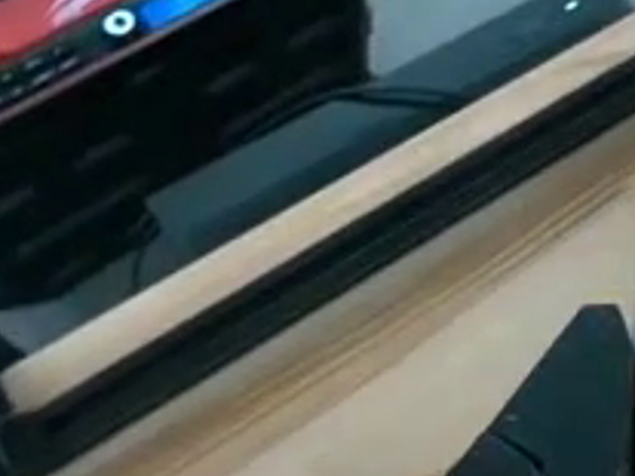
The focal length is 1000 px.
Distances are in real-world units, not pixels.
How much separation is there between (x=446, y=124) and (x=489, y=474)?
394mm

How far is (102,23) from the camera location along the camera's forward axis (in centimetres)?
102.5

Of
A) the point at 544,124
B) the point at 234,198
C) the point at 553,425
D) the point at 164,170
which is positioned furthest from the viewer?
the point at 164,170

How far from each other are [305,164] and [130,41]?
26.8 cm

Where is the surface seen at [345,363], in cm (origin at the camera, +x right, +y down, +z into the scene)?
(1.3, 5.2, 42.2)

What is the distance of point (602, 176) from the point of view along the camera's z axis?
0.442 m

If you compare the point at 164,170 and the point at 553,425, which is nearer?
the point at 553,425

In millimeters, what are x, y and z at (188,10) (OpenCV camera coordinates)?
(-121, -225, 1027)

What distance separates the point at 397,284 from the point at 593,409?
0.355 meters

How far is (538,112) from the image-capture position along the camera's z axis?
441mm

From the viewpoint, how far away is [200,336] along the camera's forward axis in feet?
1.377

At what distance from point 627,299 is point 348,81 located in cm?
89.0

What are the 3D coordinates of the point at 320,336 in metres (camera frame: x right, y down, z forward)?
(0.004, 0.040, 0.427)

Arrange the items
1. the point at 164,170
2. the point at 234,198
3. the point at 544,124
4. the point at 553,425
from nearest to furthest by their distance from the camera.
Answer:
the point at 553,425 < the point at 544,124 < the point at 234,198 < the point at 164,170

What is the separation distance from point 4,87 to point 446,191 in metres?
0.675

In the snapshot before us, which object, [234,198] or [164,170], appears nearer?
[234,198]

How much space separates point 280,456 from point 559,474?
1.154 ft

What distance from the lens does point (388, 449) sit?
40.8 centimetres

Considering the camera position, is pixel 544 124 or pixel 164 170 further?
pixel 164 170

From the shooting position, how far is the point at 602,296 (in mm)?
421

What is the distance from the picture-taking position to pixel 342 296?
0.432 metres

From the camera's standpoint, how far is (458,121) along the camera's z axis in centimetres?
45.1

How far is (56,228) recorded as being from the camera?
117.1 cm
